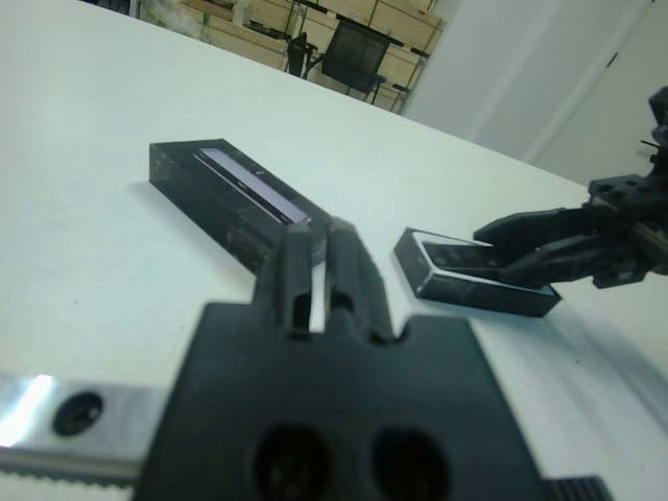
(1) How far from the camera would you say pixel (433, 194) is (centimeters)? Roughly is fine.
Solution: 36 centimeters
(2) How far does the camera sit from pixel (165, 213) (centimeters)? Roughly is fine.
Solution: 18 centimeters
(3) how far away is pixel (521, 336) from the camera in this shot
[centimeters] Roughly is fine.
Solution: 20 centimeters
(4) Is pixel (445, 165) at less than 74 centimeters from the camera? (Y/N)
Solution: Y
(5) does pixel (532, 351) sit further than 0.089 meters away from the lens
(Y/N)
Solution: Y
